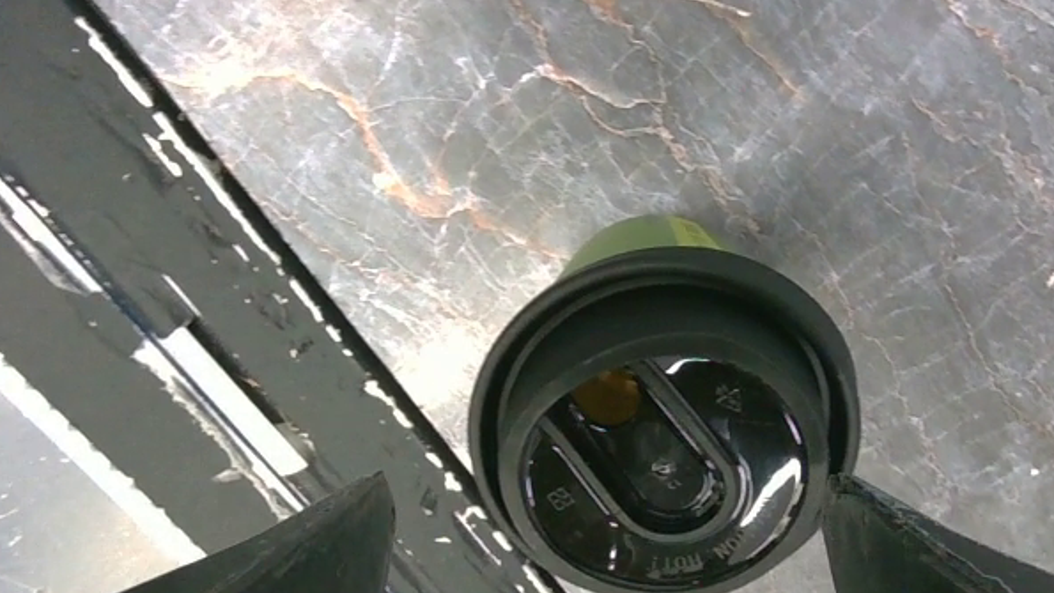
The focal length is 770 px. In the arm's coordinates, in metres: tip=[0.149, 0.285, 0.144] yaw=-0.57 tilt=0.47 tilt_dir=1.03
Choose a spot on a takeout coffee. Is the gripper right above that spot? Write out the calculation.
Takeout coffee: at (656, 439)
Going straight down, the gripper lands at: (608, 451)
Gap right in the picture ≈ 0.010 m
Gap up in the picture ≈ 0.003 m
Picture right, in the arm's axes = (cos(yaw), sin(yaw)) = (cos(-0.57), sin(-0.57)) = (0.842, -0.540)
Picture up, in the arm's axes = (-sin(yaw), cos(yaw)) = (0.540, 0.842)
Move = gap right × picture right + gap up × picture up = 0.010 × (0.842, -0.540) + 0.003 × (0.540, 0.842) = (0.010, -0.003) m
Target = tip + move = (0.149, 0.285) + (0.010, -0.003) = (0.159, 0.282) m
Length of the move = √(0.010² + (-0.003)²) = 0.010 m
Lined up (within 0.02 m)? 0.010 < 0.02, so yes
